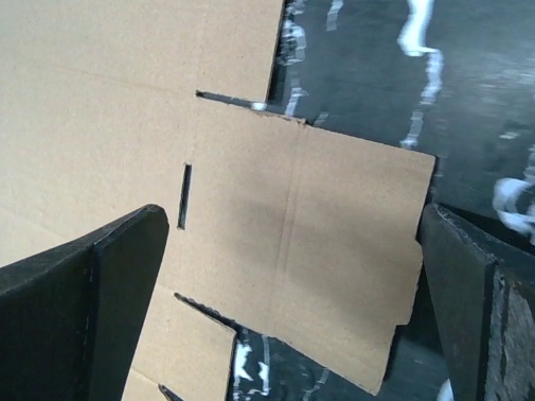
The lateral correction needed for the cardboard near (x=59, y=118) is to the left.
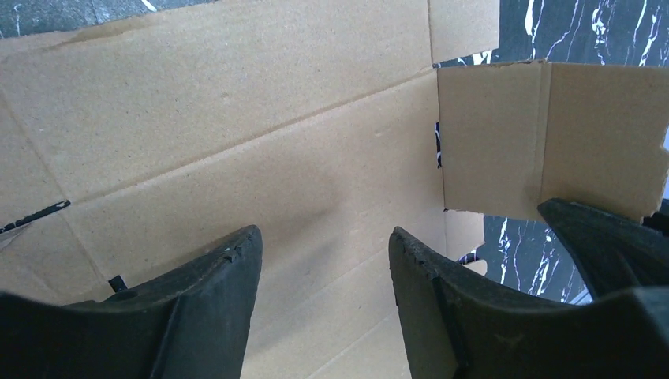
The lateral correction needed for the cardboard near (x=561, y=136) is to the right.
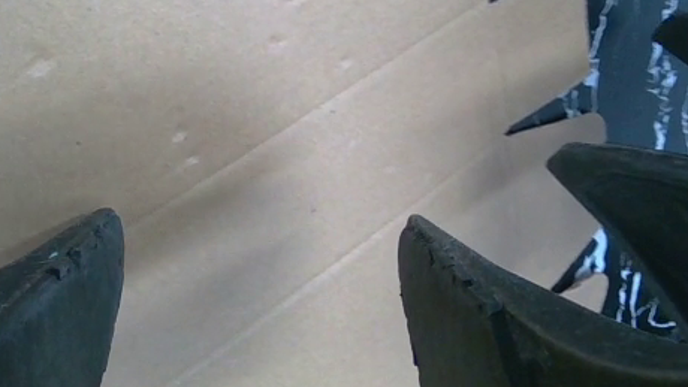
The lateral correction needed for the cardboard near (x=44, y=2) is to the left.
